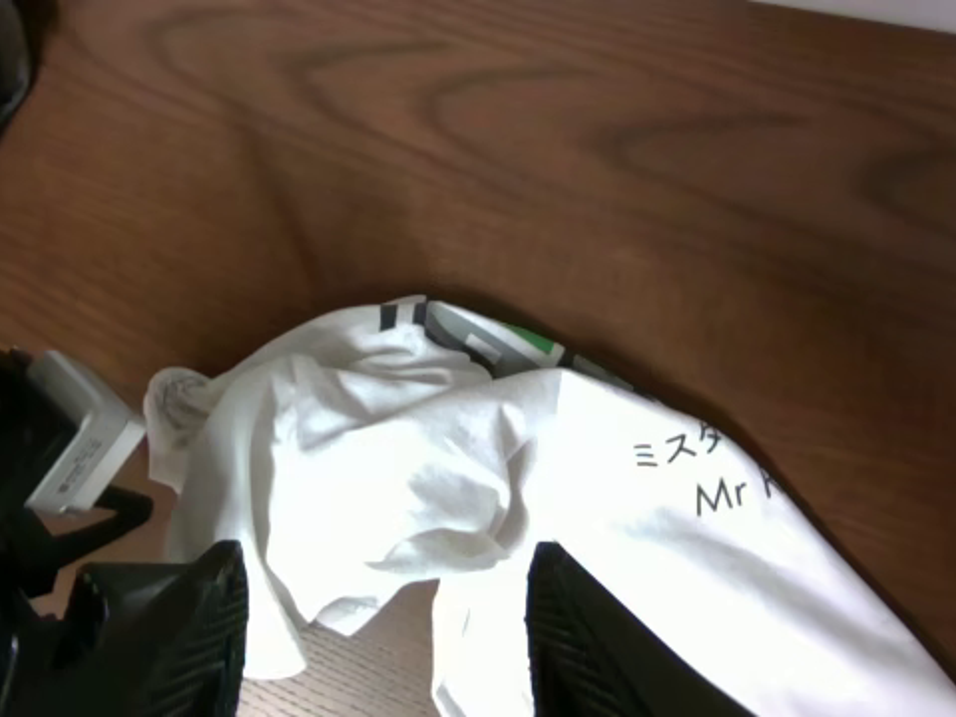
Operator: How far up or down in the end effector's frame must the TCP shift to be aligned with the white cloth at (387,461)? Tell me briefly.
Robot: Move 8.8 cm down.
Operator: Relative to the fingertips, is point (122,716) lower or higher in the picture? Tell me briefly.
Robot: Point (122,716) is lower in the picture.
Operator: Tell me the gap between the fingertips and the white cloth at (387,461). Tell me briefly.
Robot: Approximately 18.8 cm.
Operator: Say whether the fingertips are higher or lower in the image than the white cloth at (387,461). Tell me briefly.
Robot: In the image, the fingertips appear lower than the white cloth at (387,461).
